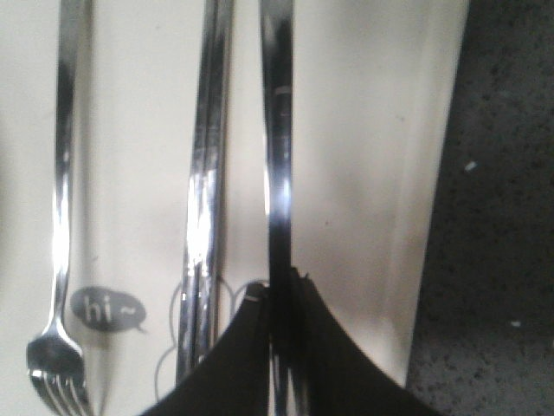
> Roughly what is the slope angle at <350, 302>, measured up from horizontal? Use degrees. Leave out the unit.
1
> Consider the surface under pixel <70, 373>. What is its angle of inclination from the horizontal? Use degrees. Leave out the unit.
8
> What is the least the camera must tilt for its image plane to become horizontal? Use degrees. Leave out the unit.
13
